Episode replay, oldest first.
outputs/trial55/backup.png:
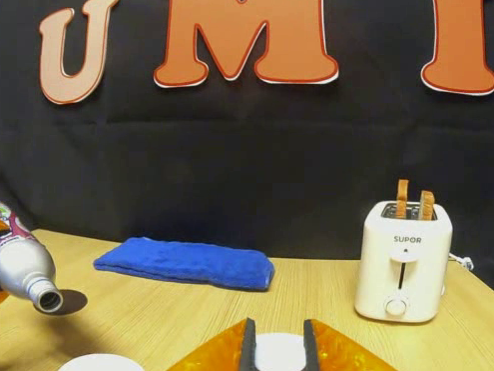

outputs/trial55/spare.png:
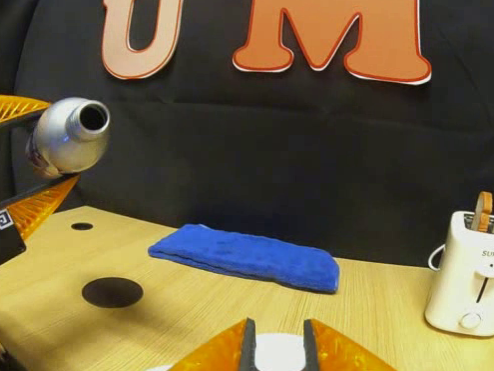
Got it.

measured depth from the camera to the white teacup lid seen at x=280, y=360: 11.3 cm.
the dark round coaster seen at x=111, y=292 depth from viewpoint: 46.7 cm.
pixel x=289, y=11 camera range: 53.8 cm.
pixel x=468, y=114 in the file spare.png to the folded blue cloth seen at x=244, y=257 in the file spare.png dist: 51.8 cm.
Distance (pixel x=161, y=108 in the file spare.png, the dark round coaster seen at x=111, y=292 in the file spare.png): 48.1 cm.
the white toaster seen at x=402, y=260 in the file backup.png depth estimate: 35.3 cm.
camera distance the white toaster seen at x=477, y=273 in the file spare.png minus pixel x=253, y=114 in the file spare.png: -33.0 cm.
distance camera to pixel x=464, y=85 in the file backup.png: 45.1 cm.
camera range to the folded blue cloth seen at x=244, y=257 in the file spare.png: 60.3 cm.
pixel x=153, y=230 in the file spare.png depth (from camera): 78.7 cm.
